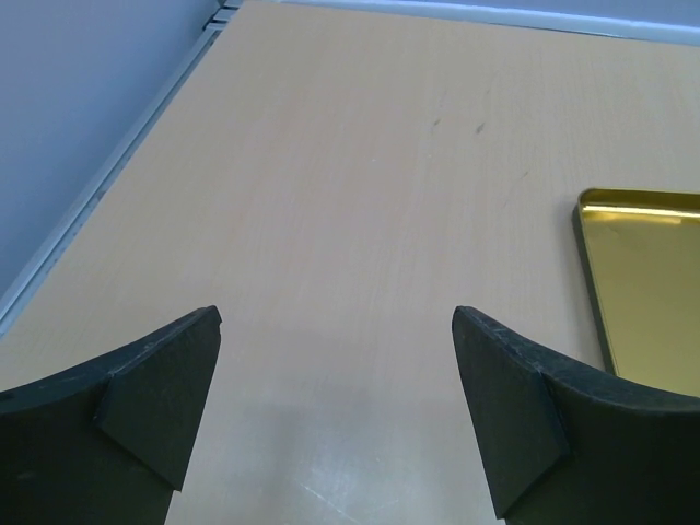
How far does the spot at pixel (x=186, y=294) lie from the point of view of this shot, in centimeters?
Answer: 25.3 cm
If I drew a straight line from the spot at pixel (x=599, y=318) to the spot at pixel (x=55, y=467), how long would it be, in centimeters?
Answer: 24.7 cm
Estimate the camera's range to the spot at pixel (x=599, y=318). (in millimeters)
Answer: 234 mm
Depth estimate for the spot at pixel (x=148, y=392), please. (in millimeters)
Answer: 99 mm
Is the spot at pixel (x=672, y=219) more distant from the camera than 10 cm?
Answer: yep
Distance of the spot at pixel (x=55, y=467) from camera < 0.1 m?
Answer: yep
